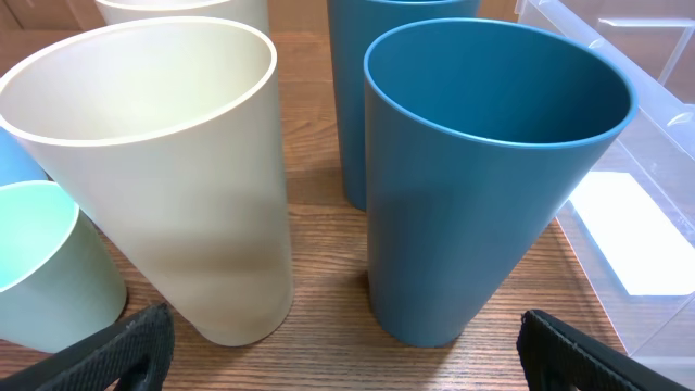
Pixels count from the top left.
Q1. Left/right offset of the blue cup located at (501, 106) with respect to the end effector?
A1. It comes to 7.3 centimeters right.

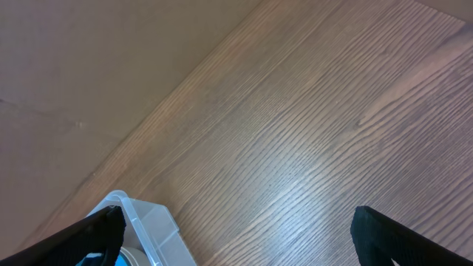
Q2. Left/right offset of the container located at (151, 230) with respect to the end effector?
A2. It comes to 14.1 centimeters left.

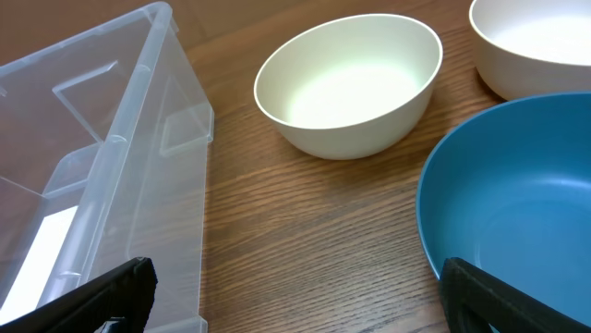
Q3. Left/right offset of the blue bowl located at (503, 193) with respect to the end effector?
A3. It comes to 15.1 centimeters right.

